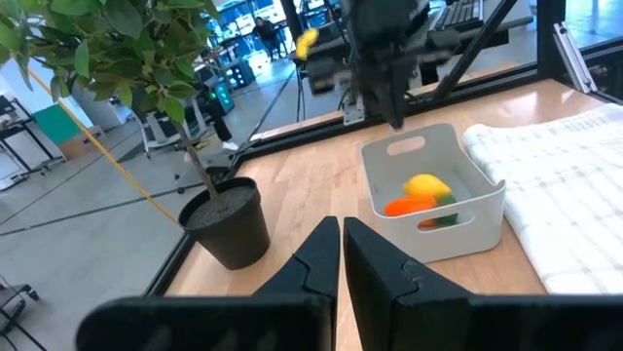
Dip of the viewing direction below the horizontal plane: 28°
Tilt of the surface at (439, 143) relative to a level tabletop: 77°
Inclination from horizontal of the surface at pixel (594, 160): 9°
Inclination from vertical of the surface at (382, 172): 8°
